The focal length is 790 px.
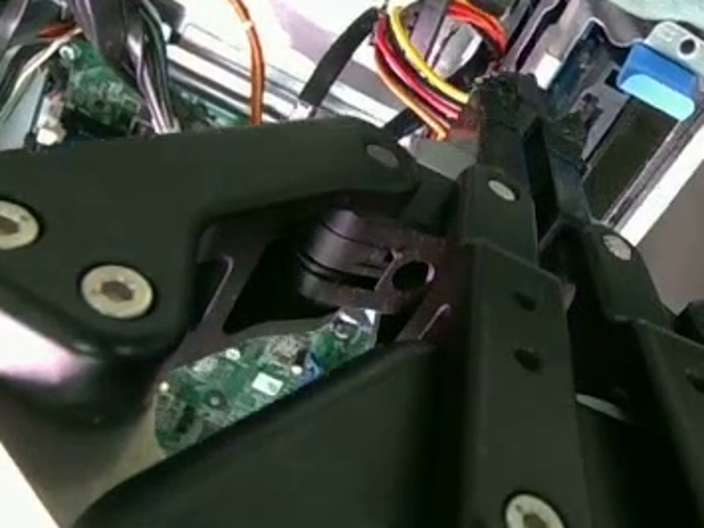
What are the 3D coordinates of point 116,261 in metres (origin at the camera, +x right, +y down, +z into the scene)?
(-0.021, 0.000, 0.076)

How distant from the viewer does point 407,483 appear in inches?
2.86

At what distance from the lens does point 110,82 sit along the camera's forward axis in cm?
33.5

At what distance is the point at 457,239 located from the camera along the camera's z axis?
0.10 meters

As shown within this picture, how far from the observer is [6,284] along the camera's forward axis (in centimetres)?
6.9

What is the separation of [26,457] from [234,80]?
0.941 ft

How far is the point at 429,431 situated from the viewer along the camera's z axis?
0.08 metres

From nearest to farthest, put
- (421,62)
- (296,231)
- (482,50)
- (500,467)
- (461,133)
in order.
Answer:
(500,467), (296,231), (461,133), (421,62), (482,50)

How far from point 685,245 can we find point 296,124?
214 millimetres

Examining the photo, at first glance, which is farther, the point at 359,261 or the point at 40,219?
the point at 359,261

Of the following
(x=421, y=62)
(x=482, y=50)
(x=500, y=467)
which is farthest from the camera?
(x=482, y=50)

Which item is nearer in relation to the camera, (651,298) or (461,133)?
(651,298)

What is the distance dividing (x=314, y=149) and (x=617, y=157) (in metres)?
0.10

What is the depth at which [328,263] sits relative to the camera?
10.9cm

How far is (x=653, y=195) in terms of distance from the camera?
17.7cm

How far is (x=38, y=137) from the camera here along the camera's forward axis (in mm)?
328

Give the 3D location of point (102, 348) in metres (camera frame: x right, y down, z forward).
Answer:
(-0.020, 0.007, 0.068)

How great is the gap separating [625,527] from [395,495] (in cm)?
2.4

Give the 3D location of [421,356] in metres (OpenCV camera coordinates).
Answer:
(0.008, 0.010, 0.087)

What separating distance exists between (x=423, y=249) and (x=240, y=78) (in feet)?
0.81

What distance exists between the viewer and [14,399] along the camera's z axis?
7.2cm

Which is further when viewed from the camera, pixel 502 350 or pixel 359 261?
pixel 359 261

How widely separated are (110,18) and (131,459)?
0.17 metres
